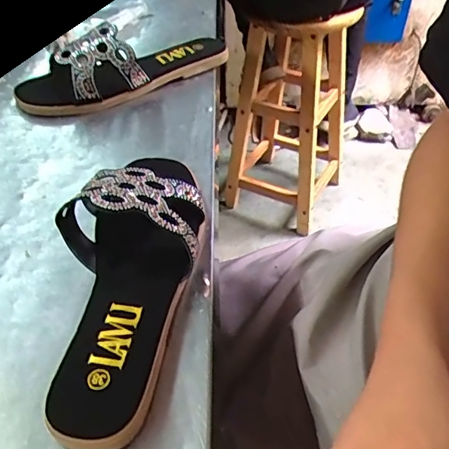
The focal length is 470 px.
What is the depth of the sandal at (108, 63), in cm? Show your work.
Edges: (24, 112), (219, 38)
True size ≈ 21.9 cm
Size in the image = √((219 − 24)² + (112 − 38)²) = 209 px
Depth = focal length × true size ÷ size in the image = 470 × 21.9 ÷ 209 = 49.2 cm
